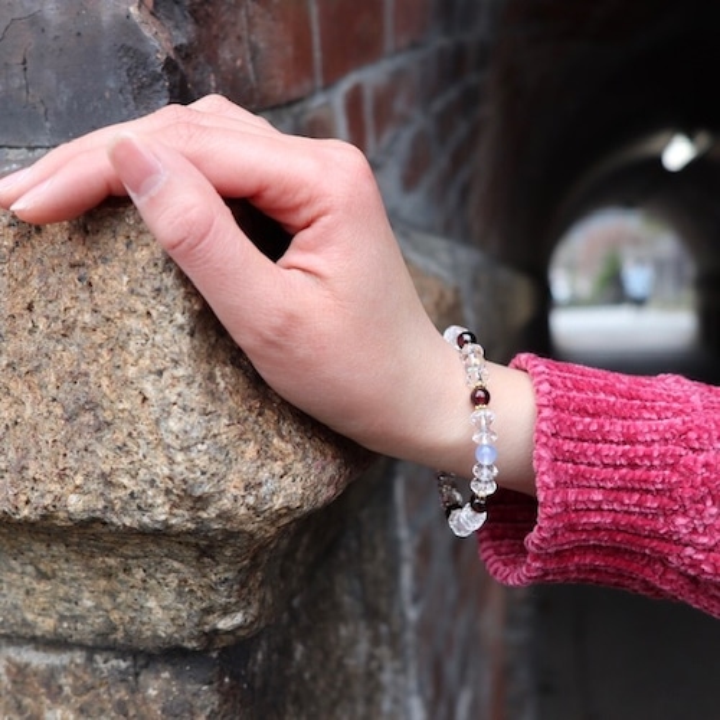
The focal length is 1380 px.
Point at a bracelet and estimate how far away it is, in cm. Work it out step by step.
Location: (481, 437)
Edge pixels: (470, 534), (474, 336)
Apparent size = √((474 - 470)² + (534 - 336)²) = 198 px
True size ≈ 6.6 cm
Depth = focal length · true size / apparent size = 1380 · 6.6 / 198 = 46.0 cm
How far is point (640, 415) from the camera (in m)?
0.463
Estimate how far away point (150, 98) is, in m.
0.438
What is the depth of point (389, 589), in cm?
63.6
